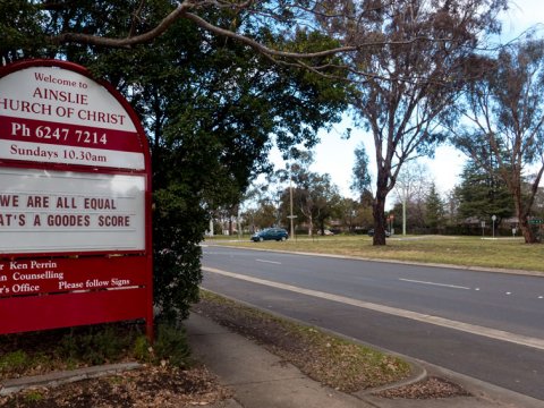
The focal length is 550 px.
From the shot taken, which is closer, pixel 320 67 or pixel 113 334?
pixel 113 334

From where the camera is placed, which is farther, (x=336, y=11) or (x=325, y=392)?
(x=336, y=11)

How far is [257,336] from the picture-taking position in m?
8.06

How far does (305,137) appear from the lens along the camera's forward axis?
323 inches

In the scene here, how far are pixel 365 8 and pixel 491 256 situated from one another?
71.3ft

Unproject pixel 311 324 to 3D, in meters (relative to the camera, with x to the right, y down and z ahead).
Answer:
(0.66, 2.04, 9.34)

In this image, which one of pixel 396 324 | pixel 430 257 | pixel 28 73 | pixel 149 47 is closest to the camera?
pixel 28 73

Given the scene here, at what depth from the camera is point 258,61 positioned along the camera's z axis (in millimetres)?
7284

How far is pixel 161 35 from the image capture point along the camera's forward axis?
21.3ft

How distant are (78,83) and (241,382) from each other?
3.58 metres

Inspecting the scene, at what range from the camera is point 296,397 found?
17.6 feet

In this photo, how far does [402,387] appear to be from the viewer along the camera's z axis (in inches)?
231

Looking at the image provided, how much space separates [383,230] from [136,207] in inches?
1240

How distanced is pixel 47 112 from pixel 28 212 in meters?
1.04

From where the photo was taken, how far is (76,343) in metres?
5.53

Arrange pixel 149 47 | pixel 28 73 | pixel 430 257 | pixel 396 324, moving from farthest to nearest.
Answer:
1. pixel 430 257
2. pixel 396 324
3. pixel 149 47
4. pixel 28 73

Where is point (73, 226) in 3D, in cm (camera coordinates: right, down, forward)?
(-202, 22, 553)

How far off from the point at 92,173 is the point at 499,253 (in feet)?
89.0

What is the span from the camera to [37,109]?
5.45 metres

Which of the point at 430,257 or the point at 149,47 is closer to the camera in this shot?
the point at 149,47

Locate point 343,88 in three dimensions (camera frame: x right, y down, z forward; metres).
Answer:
(0.99, -1.59, 7.66)

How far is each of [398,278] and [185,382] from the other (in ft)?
43.8

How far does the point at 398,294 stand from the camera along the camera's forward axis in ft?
45.4
